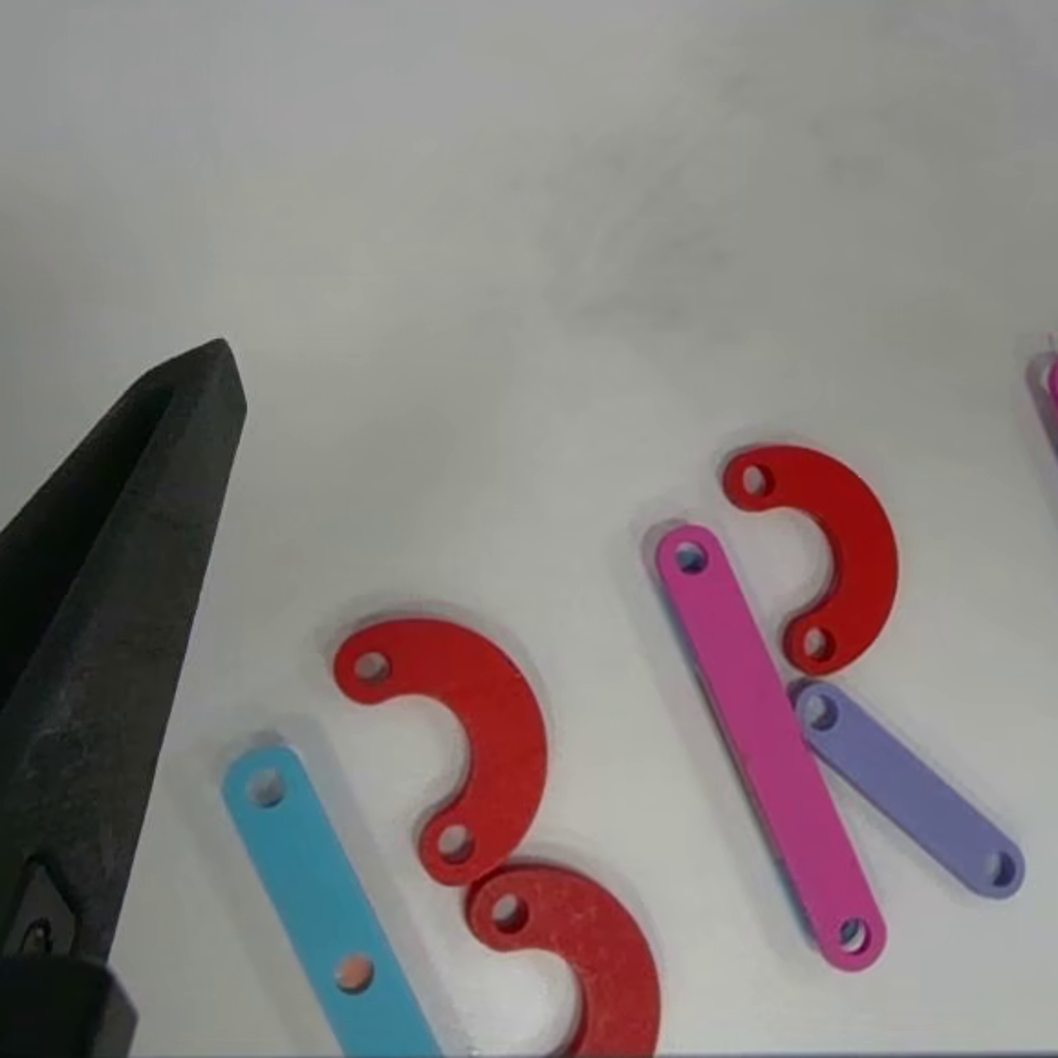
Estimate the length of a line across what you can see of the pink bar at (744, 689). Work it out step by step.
Physical span ≈ 13.2 cm
Edges: (675, 528), (863, 967)
Span in the image = √((863 − 675)² + (967 − 528)²) = 478 px
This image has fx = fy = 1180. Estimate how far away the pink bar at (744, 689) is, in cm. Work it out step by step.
Distance = focal length × physical span / span in the image = 1180 × 13.2 / 478 = 32.6 cm
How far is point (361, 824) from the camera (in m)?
0.31
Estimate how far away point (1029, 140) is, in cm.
40.5
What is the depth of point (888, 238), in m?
0.38
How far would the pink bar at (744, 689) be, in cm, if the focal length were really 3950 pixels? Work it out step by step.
Distance = focal length × physical span / span in the image = 3950 × 13.2 / 478 = 109.1 cm
